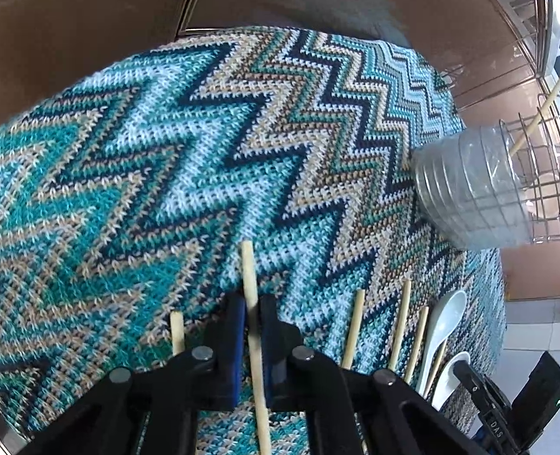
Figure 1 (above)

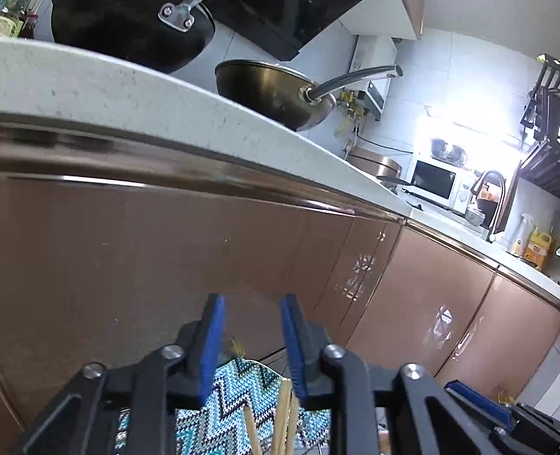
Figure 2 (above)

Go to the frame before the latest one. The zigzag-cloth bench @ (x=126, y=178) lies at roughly 101 millimeters from the camera.
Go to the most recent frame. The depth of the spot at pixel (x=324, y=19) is 745 millimeters.
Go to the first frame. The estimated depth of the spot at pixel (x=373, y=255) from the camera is 171 millimeters.
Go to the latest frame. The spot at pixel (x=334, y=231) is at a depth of 474 millimeters.
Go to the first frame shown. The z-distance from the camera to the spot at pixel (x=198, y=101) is 121 millimeters.
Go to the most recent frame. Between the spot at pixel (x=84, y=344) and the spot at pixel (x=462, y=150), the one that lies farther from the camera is the spot at pixel (x=462, y=150).
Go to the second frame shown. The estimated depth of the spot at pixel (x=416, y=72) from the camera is 1415 millimeters.
